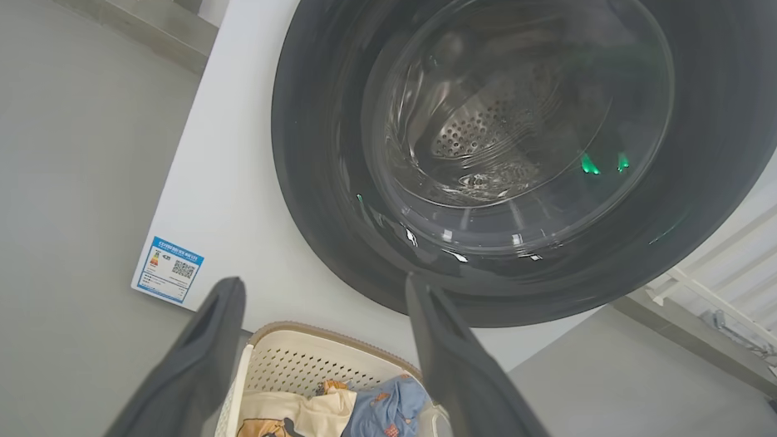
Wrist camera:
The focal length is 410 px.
The true width of the blue label sticker @ (x=173, y=264) is 6 cm.
In this image, the depth of the basket is roughly 54 cm.
